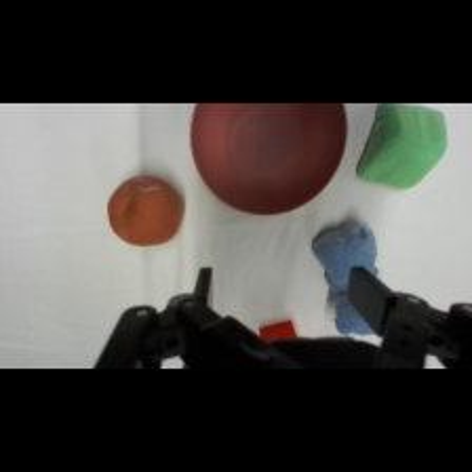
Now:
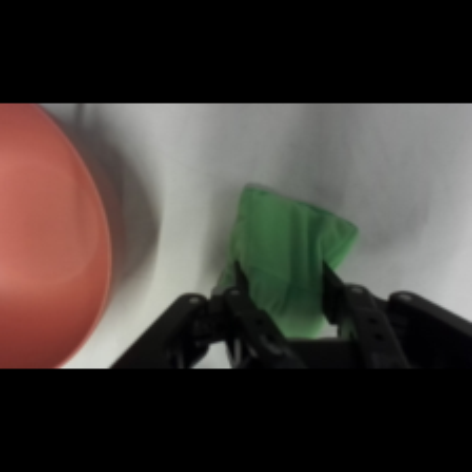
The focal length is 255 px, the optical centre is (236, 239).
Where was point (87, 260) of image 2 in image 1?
[291, 158]
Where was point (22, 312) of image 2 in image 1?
[262, 190]
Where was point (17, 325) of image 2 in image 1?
[265, 195]
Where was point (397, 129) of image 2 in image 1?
out of view
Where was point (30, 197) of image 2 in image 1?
[260, 126]
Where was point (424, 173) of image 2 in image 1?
out of view
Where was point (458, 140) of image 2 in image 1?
out of view
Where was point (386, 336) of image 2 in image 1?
on the gripper
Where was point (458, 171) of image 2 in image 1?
out of view
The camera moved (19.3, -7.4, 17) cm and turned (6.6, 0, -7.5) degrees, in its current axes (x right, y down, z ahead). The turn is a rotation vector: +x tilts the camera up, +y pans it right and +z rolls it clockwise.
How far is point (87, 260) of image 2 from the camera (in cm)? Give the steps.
Same point in image 1: (291, 158)
Lens distortion: small
Corrected for the turn = (291, 158) rotated by (-6.6, 0, 7.5) degrees = (297, 197)
Shift in x = 297 - 87 = 210 px
Pixels from centre = 297 - 236 = 61 px
Depth = (focal length · move right - pixels from centre · move ahead) / shift = (255 · 19.3 - 61 · 17) / 210 = (4921.5 - 1037) / 210 = 3884.5 / 210 = 18.5 cm
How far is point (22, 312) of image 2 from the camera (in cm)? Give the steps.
Same point in image 1: (262, 190)
Lens distortion: small
Corrected for the turn = (262, 190) rotated by (-6.6, 0, 7.5) degrees = (266, 224)
Shift in x = 266 - 22 = 244 px
Pixels from centre = 266 - 236 = 30 px
Depth = (focal length · move right - pixels from centre · move ahead) / shift = (255 · 19.3 - 30 · 17) / 244 = (4921.5 - 510) / 244 = 4411.5 / 244 = 18.1 cm
